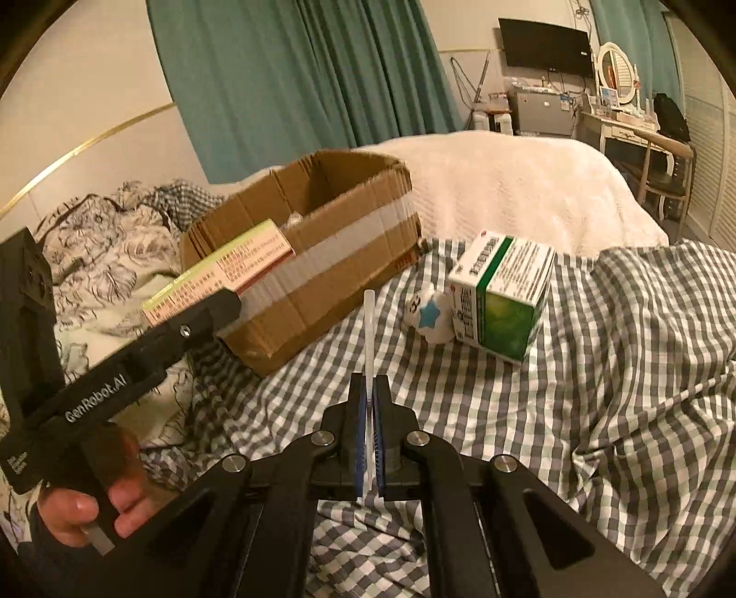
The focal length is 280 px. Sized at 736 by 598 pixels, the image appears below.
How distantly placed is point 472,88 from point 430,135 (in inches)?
69.06

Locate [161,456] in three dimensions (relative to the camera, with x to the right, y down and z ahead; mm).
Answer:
(-214, 153, 205)

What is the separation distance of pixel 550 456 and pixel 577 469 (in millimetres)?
29

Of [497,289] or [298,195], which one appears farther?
[298,195]

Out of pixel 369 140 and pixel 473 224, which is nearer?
pixel 473 224

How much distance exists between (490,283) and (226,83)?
1.61m

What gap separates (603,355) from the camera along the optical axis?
18.3cm

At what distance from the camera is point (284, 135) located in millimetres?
1486

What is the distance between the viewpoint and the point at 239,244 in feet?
0.49

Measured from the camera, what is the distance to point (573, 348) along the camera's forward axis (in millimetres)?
218

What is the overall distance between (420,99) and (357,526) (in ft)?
8.34

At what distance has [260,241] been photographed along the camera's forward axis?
0.16 metres

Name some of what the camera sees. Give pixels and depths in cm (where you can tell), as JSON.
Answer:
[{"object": "blue star", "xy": [430, 315], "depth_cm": 27.1}, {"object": "thin white strip", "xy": [369, 331]}]

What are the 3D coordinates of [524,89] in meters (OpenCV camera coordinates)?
(1.074, -1.506, 1.280)

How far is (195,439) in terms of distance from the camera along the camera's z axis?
25.1 centimetres

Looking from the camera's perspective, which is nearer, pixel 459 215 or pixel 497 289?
pixel 497 289

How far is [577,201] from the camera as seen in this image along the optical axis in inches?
15.19

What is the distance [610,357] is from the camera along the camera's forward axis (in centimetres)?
17.2
